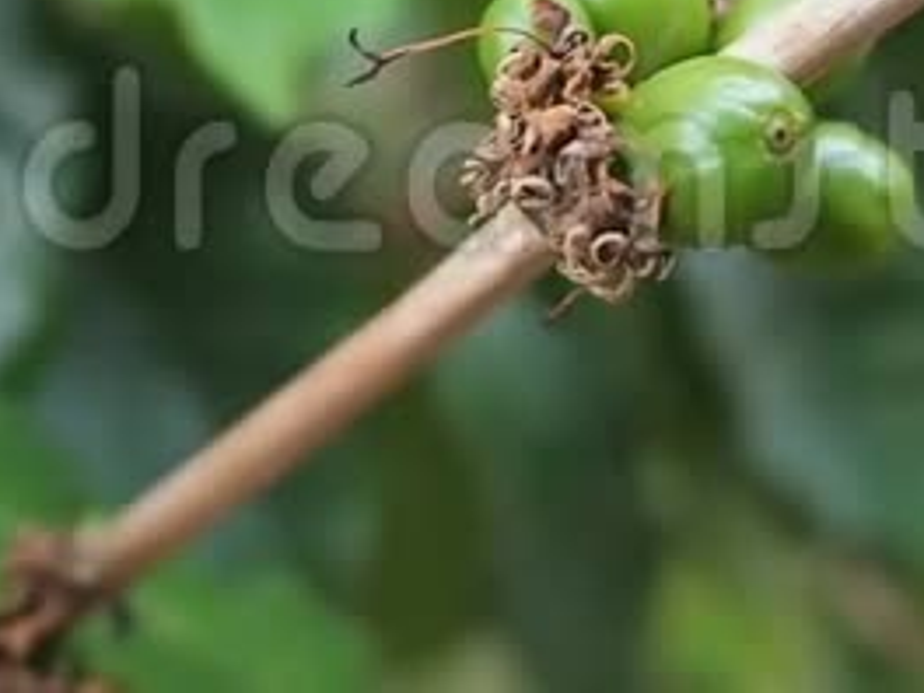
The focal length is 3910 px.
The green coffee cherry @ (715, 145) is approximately 0.011 meters in width.
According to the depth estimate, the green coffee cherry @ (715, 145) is 0.240 meters from the camera.
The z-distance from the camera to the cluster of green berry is 0.241 meters.
